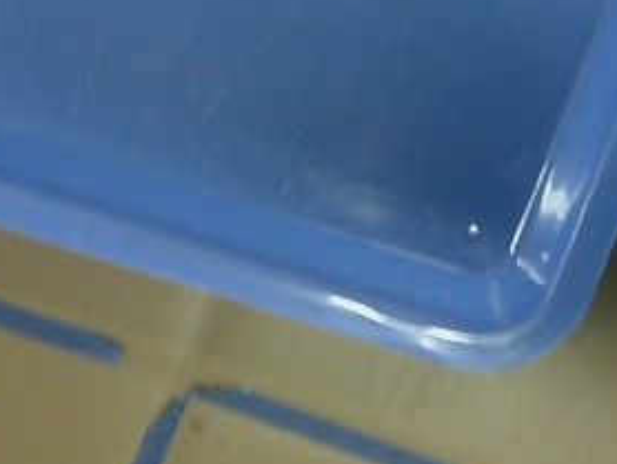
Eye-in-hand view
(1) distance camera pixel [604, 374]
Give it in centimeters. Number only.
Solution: 36.8
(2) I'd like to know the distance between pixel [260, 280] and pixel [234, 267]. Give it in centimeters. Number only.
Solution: 0.9
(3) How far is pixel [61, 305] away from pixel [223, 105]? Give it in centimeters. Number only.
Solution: 9.4
